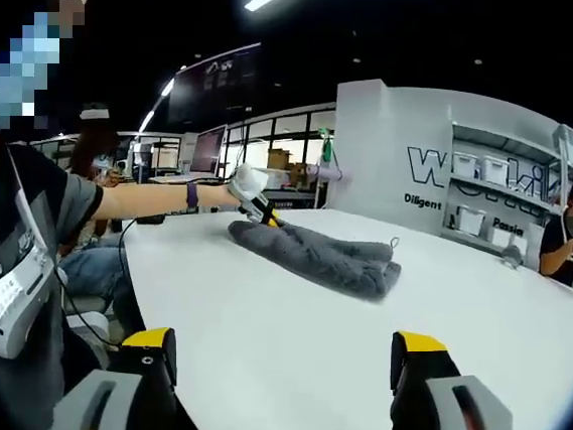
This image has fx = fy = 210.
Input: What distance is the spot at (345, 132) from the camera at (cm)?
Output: approximately 302.7 cm
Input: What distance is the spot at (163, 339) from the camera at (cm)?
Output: approximately 7.8 cm
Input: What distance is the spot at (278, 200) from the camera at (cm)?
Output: approximately 260.6 cm
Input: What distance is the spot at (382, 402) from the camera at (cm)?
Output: approximately 10.9 cm
